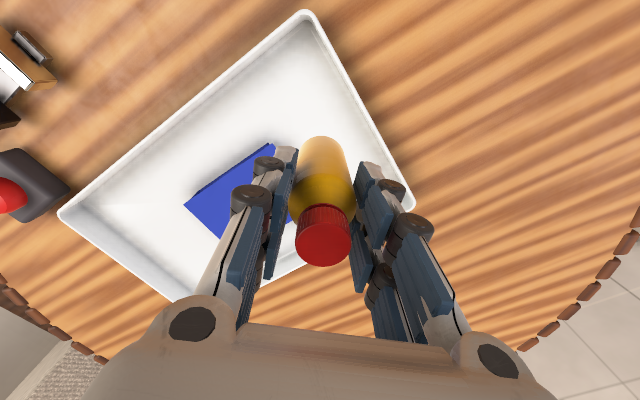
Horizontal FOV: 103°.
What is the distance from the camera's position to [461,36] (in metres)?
0.33

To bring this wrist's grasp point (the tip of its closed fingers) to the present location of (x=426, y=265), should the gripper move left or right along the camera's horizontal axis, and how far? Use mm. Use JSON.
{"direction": "right", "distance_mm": 32}

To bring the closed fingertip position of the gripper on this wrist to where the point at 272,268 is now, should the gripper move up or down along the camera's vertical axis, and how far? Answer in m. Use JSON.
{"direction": "down", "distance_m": 0.029}

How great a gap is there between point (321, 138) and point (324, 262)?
112mm

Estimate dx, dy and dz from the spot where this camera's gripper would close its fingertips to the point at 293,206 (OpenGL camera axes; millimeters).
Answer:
(-16, -1, 9)

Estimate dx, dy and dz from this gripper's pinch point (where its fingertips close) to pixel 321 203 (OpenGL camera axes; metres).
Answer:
(-0.001, 0.001, 0.025)

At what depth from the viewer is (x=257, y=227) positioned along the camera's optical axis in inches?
3.21

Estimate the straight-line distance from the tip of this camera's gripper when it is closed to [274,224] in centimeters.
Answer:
4.8

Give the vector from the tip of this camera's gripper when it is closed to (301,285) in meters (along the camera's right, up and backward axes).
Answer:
(-0.040, -0.178, -0.390)

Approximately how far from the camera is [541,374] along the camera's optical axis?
3.736 ft

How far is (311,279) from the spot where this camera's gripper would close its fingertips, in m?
0.41

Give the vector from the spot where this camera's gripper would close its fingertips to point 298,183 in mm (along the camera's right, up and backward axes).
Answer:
(-13, 11, 9)

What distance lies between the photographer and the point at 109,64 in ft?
1.12

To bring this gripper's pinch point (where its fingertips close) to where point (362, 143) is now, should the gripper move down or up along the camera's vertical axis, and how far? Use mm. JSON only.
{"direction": "up", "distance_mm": 89}

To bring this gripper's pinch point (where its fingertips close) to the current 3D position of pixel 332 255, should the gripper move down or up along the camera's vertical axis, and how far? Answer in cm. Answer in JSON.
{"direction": "down", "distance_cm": 2.3}

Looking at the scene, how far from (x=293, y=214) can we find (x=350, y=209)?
0.03m

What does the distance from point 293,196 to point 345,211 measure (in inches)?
1.16

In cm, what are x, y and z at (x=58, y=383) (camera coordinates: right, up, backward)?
(-97.9, -68.7, -95.8)

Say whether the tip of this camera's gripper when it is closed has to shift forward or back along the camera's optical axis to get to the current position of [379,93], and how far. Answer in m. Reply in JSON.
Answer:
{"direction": "forward", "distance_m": 0.211}

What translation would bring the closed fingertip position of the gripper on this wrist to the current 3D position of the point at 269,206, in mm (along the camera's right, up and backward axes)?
(-20, 0, 54)
